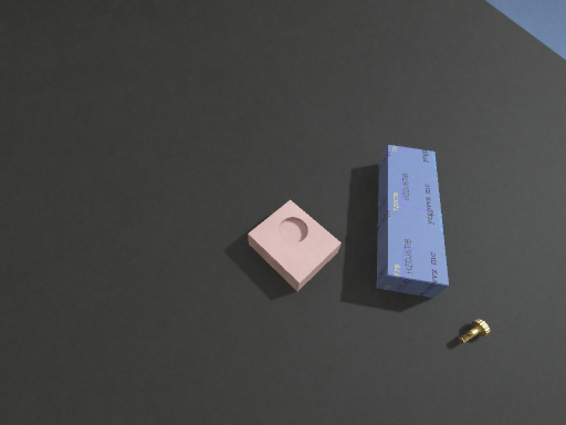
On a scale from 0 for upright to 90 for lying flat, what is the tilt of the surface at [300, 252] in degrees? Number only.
90
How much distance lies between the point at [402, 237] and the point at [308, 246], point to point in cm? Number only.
8.8
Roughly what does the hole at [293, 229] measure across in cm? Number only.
2.9
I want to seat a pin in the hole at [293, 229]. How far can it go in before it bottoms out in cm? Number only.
0.6
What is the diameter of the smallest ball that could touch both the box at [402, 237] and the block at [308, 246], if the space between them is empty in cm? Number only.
4.0
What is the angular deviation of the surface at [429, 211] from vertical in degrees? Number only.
90
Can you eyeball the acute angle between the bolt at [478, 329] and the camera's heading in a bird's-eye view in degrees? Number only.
60
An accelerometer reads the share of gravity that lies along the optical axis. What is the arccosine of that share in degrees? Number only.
33
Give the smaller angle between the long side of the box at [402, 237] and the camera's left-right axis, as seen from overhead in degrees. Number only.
80
